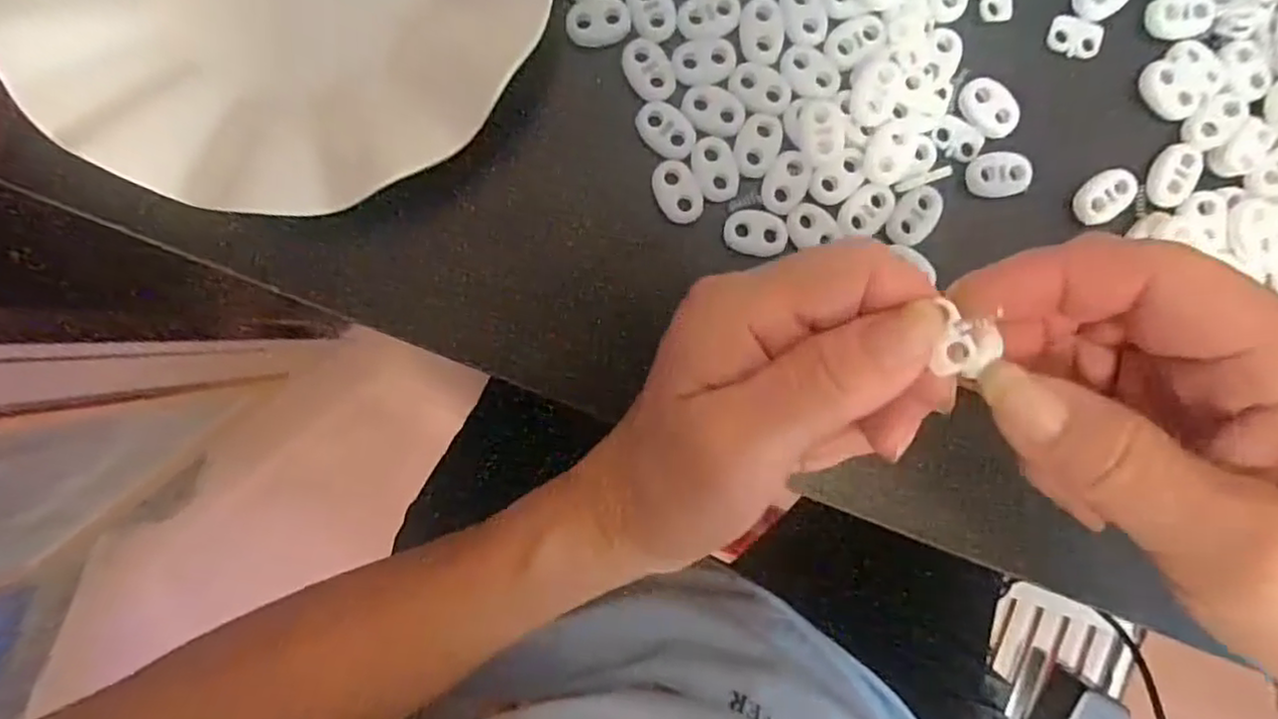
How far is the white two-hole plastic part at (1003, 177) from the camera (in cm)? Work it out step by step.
Edges: (964, 175), (1033, 175)
Real span ≈ 2.4 cm
Span in pixels = 1033 - 964 = 69 px
Focal length ≈ 670 px
Depth = focal length · real span / span in pixels = 670 · 2.4 / 69 = 23.3 cm
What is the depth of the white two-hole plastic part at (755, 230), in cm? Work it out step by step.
Edges: (722, 234), (788, 234)
Real span ≈ 2.3 cm
Span in pixels = 788 - 722 = 66 px
Depth = focal length · real span / span in pixels = 670 · 2.3 / 66 = 23.3 cm
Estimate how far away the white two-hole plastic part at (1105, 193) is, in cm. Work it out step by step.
Edges: (1075, 218), (1134, 175)
Real span ≈ 2.6 cm
Span in pixels = √((1134 - 1075)² + (218 - 175)²) = 73 px
Depth = focal length · real span / span in pixels = 670 · 2.6 / 73 = 23.9 cm
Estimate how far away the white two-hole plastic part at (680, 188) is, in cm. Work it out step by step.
Edges: (676, 160), (676, 224)
Real span ≈ 2.2 cm
Span in pixels = 224 - 160 = 64 px
Depth = focal length · real span / span in pixels = 670 · 2.2 / 64 = 23.0 cm
